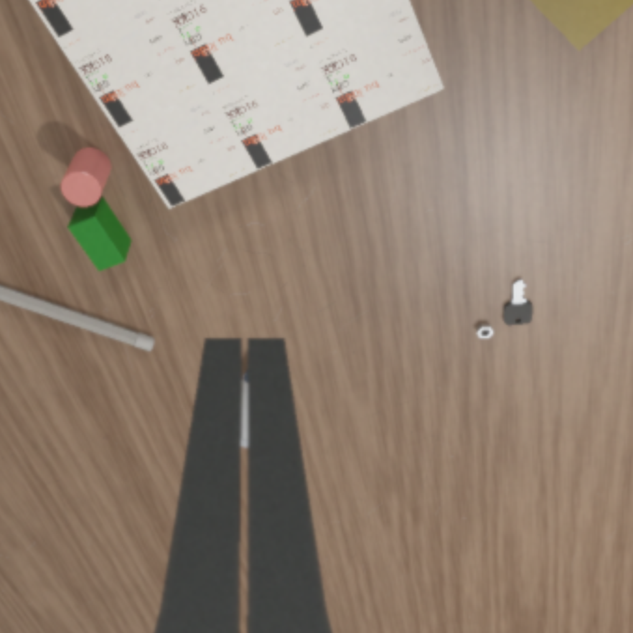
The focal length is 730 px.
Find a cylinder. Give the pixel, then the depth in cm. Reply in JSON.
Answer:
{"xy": [86, 176], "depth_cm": 39.7}

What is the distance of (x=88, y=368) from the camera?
53.5 cm

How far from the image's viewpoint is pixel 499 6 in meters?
0.38

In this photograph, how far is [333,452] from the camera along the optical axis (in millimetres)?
601

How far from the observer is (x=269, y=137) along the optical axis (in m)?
0.39

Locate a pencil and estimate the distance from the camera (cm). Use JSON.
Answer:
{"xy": [66, 314], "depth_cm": 49.1}

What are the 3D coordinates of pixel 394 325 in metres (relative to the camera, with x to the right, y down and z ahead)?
(0.053, 0.006, 0.517)

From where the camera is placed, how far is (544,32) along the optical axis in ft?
1.27

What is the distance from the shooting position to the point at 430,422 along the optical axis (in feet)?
1.91

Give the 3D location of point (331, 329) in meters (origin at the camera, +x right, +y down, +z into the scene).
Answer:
(0.010, 0.008, 0.517)

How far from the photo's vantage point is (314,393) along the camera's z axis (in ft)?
1.83

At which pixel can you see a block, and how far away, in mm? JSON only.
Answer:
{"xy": [99, 234], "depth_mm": 429}

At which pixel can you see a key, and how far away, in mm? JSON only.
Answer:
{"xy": [518, 307], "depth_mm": 505}

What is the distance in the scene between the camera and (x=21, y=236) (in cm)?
45.8
